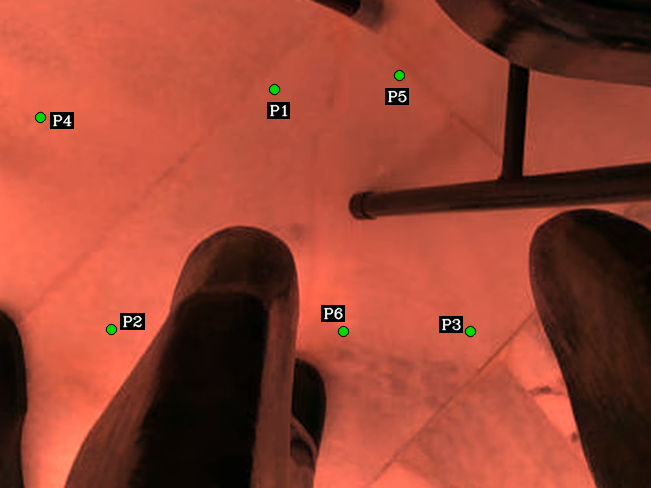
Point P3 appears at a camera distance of 26 in.
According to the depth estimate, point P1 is 26 in from the camera.
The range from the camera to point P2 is 26 in.
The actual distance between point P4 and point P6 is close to 13 in.
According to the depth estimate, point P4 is 26 in from the camera.
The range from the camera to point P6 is 26 in.
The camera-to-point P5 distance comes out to 26 in.
